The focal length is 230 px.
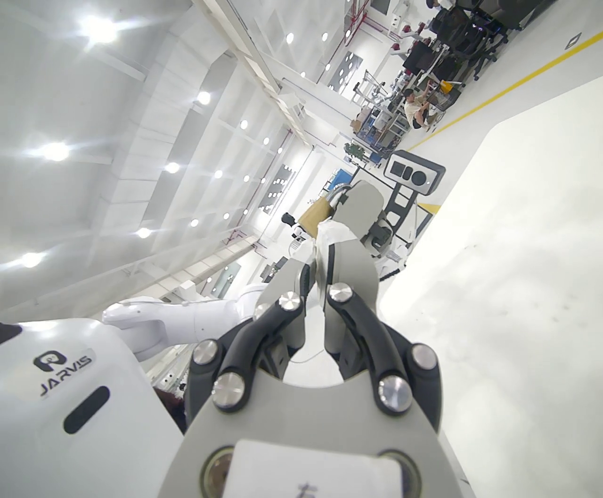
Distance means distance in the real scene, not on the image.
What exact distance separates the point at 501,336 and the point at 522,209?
0.212m

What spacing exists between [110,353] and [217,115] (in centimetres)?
458.5

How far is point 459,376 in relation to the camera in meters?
0.298

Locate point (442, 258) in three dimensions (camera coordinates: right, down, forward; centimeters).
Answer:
(31.9, 5.7, 49.1)

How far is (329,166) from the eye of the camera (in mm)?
5980

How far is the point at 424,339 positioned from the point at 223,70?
4567mm

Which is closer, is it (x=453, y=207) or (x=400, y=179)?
(x=400, y=179)

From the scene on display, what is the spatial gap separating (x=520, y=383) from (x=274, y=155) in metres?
6.545

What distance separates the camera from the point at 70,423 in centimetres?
23.1

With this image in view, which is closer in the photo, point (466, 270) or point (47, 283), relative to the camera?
point (466, 270)

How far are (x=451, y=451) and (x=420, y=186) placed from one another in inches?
13.04

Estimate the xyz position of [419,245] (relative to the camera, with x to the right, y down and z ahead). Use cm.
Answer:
(33.9, 3.6, 62.0)

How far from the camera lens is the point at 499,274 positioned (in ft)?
1.069

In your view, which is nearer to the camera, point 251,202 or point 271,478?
point 271,478

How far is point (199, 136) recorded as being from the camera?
393.5 centimetres

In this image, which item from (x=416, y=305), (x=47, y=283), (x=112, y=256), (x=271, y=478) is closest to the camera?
(x=271, y=478)

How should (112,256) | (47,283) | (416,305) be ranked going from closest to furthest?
(416,305), (47,283), (112,256)

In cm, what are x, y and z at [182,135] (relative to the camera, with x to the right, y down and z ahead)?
(-190.9, -161.7, 375.5)

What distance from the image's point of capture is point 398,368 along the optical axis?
0.197ft

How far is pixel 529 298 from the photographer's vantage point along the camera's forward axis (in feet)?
0.860

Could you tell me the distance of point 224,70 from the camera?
3700 millimetres

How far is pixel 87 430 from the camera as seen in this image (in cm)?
24.2

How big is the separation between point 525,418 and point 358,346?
11.27 inches
